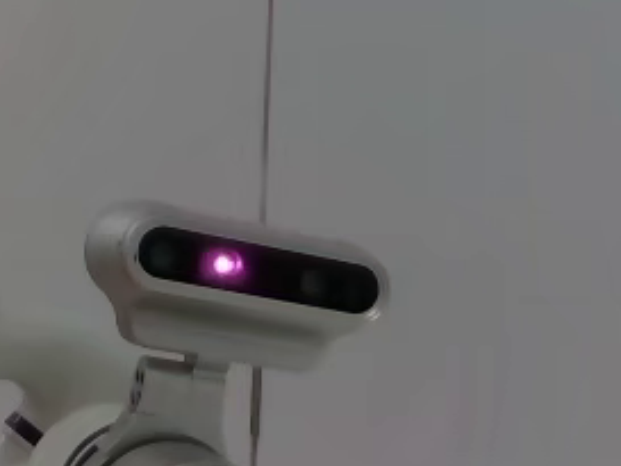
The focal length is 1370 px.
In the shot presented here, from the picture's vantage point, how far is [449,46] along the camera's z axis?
0.764 metres

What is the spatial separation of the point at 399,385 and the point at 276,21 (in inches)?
8.30

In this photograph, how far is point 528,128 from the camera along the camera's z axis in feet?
2.534

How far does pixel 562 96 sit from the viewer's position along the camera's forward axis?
0.775 meters

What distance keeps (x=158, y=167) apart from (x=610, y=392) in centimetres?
28.6

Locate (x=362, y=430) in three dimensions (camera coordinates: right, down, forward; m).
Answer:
(0.029, 0.111, 0.763)

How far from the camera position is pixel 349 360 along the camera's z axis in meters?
0.761

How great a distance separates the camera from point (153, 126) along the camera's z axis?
741mm

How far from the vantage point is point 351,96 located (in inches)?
29.78

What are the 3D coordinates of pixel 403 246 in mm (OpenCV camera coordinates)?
(52, 8, 764)

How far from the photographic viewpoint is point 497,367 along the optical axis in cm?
77.3

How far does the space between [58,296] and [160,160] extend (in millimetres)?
91

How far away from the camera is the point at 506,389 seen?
0.774 metres

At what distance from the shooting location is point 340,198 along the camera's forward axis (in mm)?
758

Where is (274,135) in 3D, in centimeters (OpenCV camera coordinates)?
(-2.0, -5.3, 75.1)

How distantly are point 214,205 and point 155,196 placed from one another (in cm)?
3.2
